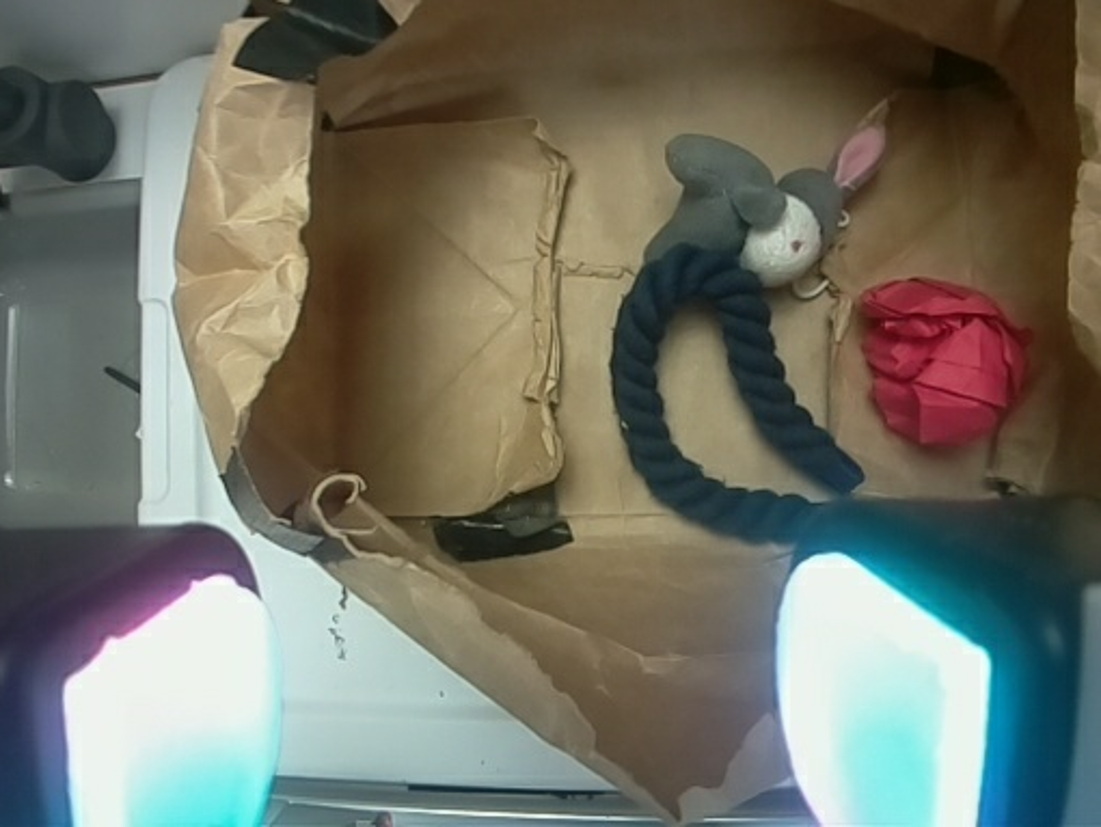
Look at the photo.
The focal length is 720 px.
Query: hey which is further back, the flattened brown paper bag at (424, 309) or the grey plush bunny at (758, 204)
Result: flattened brown paper bag
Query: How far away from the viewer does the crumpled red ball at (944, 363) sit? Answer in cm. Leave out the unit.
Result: 21.1
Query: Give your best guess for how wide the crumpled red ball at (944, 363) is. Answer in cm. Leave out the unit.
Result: 4.8
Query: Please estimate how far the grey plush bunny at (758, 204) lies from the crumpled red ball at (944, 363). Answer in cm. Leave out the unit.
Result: 7.4
